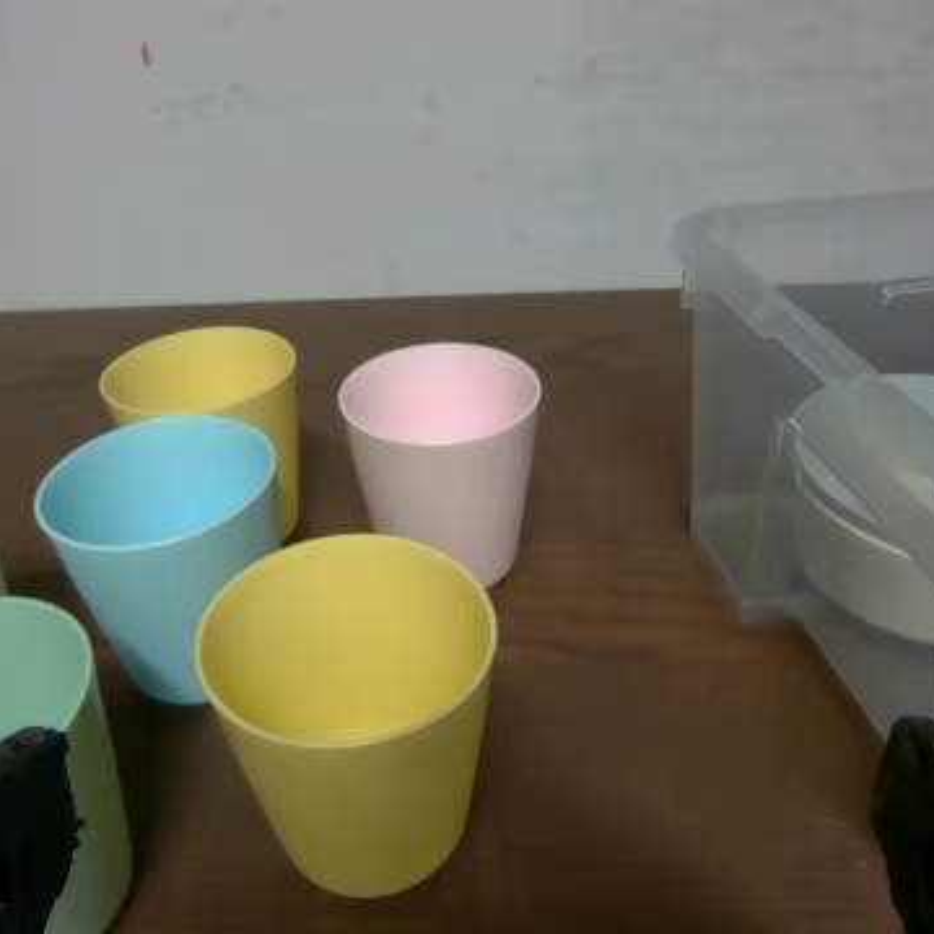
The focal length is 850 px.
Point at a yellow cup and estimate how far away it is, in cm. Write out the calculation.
Location: (351, 626)
Endpoints: (296, 545), (449, 851)
Size in pixels = sqrt((449 - 296)^2 + (851 - 545)^2) = 342 px
True size ≈ 9.7 cm
Depth = focal length * true size / size in pixels = 850 * 9.7 / 342 = 24.1 cm
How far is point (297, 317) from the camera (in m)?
0.57
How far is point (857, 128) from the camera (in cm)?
52.8
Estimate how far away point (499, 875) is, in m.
0.25
